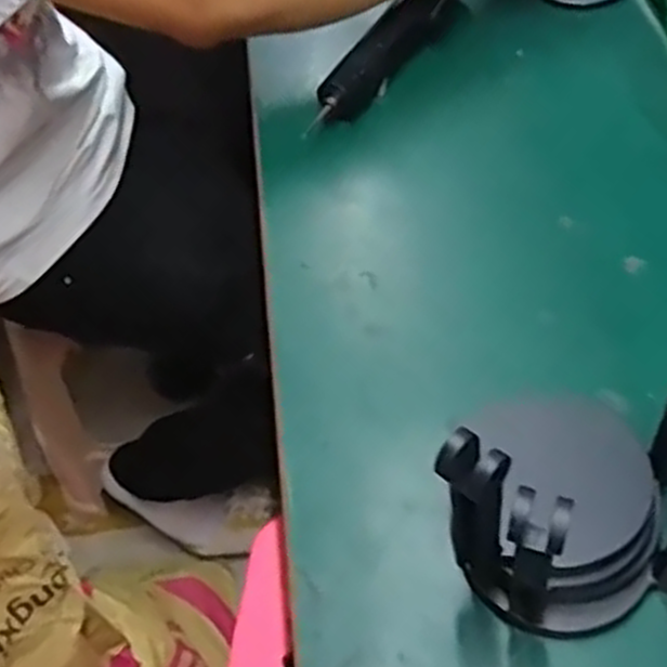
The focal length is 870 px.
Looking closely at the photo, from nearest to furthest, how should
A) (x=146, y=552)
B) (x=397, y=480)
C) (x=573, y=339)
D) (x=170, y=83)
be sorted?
(x=397, y=480) < (x=573, y=339) < (x=170, y=83) < (x=146, y=552)

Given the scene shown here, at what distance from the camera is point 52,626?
739mm

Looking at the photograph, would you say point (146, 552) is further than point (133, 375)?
No

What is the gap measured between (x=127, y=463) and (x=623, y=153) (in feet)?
2.416

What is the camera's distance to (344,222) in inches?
23.85

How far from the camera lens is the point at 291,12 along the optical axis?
63.4 cm

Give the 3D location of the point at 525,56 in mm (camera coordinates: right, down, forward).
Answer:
(158, -228, 699)

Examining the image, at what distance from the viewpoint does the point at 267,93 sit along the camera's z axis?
0.668m

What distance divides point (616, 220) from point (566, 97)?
0.420 ft

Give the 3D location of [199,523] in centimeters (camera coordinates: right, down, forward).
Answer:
(-18.0, 25.7, 119.6)

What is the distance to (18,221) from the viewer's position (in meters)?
0.812

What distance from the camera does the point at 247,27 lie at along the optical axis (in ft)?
2.054

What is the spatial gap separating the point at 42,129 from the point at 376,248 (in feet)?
1.230

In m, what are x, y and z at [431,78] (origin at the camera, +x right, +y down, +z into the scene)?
(0.080, -0.207, 0.693)

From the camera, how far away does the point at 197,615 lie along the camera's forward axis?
109.8cm

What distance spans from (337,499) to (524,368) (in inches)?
5.81

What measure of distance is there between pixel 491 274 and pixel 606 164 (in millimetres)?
128

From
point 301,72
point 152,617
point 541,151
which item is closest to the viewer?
point 541,151

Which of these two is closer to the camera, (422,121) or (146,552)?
(422,121)

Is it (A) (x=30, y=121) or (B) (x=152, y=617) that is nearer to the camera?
(A) (x=30, y=121)

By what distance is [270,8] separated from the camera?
0.618 meters

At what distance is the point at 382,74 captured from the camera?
0.682m

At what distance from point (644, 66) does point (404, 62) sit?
192mm
